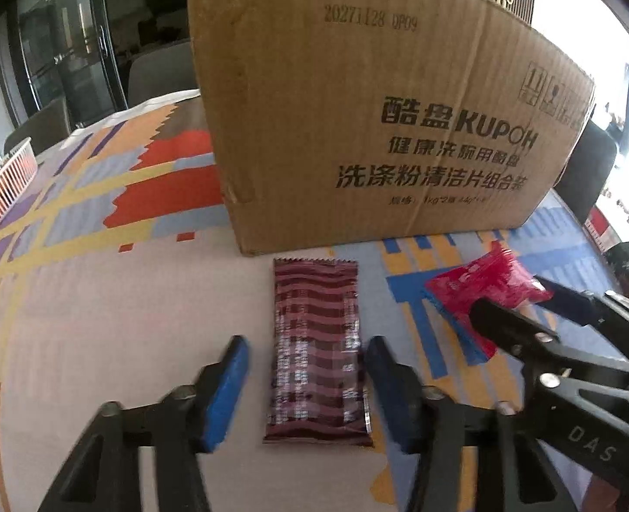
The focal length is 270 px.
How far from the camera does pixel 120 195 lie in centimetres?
20.2

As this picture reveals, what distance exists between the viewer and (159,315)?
0.130m

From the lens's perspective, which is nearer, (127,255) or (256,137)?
(256,137)

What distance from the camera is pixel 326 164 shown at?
0.364 ft

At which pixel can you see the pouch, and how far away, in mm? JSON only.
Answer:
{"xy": [479, 292], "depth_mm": 126}

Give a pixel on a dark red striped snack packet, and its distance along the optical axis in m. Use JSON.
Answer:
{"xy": [317, 349], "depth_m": 0.116}

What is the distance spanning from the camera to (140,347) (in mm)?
118

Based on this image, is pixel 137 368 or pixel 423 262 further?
pixel 423 262

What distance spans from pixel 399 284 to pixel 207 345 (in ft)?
0.361

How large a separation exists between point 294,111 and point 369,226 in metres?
0.083

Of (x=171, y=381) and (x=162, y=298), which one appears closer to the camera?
(x=171, y=381)

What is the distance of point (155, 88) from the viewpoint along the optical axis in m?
0.468

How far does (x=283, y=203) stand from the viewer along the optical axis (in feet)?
0.411

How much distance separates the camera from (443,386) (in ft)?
0.362

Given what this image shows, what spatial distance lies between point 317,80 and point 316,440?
0.453 ft

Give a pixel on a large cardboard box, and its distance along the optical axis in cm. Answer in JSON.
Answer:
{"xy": [376, 123], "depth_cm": 9.7}

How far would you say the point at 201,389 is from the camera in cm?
7.4

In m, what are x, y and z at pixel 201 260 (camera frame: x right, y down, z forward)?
(-0.070, 0.002, 0.155)

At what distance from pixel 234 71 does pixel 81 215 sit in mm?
235

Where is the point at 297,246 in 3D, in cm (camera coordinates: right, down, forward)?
(-1.0, -0.6, 15.5)
